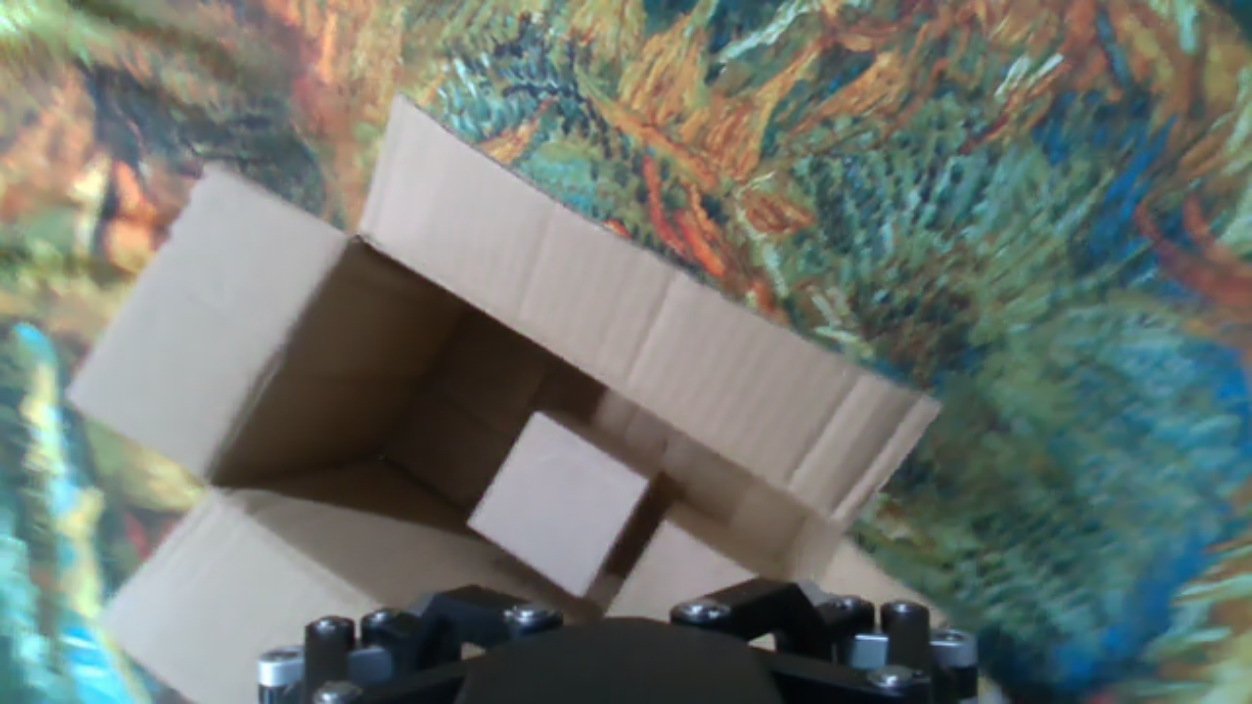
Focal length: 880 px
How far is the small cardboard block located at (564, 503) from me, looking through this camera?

382 mm

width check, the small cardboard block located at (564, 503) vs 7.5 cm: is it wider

Nope

